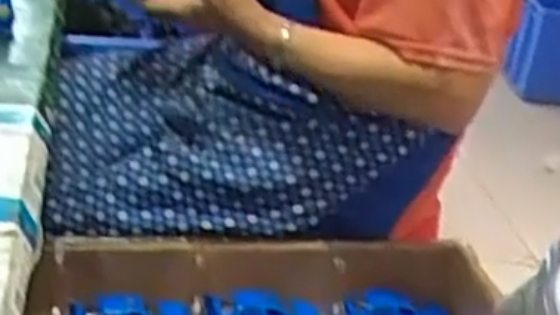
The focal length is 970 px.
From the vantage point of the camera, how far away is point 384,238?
117.7cm

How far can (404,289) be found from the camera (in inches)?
44.05

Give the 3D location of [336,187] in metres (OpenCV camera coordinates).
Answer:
(0.066, 0.035, 1.147)

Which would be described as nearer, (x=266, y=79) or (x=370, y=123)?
(x=370, y=123)

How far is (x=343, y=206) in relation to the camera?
115.2cm

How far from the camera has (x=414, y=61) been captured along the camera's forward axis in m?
1.019

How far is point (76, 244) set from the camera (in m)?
1.134

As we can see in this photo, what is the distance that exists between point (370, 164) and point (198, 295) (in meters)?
0.253

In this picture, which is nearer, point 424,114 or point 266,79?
point 424,114

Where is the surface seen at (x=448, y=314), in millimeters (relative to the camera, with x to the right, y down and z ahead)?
(187, 175, 1089)

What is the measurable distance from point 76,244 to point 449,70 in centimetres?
47.2

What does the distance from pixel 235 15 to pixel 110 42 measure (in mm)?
623

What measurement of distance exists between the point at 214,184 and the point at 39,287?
0.791 ft

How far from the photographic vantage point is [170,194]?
117.1 centimetres

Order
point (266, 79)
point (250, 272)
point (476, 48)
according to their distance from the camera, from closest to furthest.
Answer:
point (476, 48)
point (250, 272)
point (266, 79)

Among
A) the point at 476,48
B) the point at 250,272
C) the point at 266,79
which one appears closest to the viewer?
the point at 476,48

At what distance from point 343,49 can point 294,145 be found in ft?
0.449

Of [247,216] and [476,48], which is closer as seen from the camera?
[476,48]

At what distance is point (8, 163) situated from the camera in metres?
0.695

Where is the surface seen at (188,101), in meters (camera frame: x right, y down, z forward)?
(-0.128, -0.079, 1.353)

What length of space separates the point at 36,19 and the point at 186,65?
1.513 feet

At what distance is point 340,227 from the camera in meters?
1.157

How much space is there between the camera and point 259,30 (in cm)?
115.9
